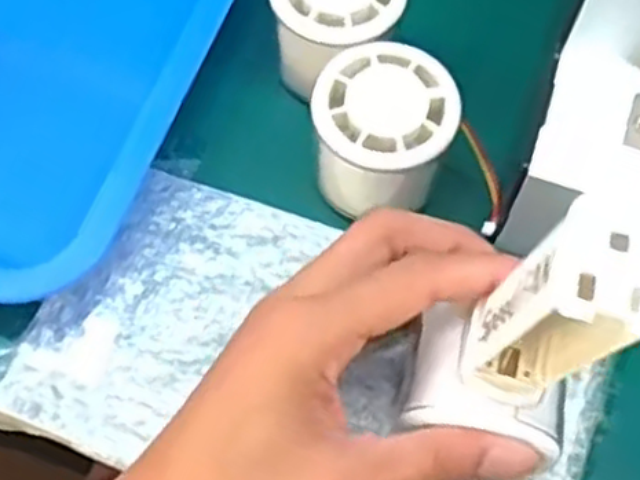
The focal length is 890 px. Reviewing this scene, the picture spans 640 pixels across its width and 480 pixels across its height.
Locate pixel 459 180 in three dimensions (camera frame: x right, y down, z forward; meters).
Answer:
(0.062, -0.026, 0.395)

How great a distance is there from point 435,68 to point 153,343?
0.158 m

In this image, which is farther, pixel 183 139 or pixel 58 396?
pixel 183 139

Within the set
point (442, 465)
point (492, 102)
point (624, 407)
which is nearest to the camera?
point (442, 465)

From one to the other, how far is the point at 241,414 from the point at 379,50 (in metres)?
0.162

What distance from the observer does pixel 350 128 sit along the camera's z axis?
0.346m

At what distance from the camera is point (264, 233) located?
38.5 cm

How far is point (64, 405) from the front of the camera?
13.82 inches

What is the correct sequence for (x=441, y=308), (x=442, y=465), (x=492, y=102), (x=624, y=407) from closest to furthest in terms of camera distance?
(x=442, y=465), (x=441, y=308), (x=624, y=407), (x=492, y=102)

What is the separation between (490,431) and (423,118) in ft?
0.406

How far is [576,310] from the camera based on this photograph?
21.1 cm

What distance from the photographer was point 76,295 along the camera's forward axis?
36.7 centimetres

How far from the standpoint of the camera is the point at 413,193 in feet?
1.265

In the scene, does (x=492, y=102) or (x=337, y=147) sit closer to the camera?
(x=337, y=147)

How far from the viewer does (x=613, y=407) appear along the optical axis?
358mm

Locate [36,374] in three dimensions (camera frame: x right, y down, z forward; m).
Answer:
(-0.110, 0.052, 0.355)

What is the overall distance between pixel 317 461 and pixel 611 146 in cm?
15.3

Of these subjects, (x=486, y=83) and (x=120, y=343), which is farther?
(x=486, y=83)

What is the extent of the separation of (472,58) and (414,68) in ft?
0.198

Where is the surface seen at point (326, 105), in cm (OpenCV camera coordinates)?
(0.3, -5.3, 34.8)

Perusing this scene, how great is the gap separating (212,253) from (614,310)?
204 millimetres

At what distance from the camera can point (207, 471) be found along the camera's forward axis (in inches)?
11.01

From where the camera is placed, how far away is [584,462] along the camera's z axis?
1.138 ft
